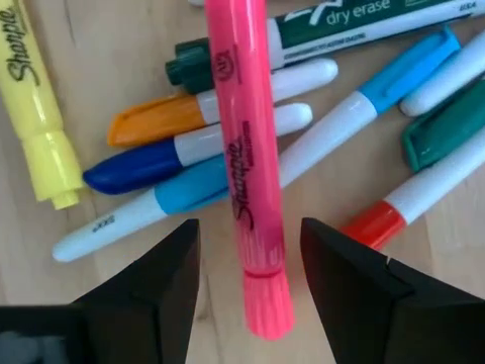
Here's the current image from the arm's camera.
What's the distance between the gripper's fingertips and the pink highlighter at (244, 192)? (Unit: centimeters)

1.5

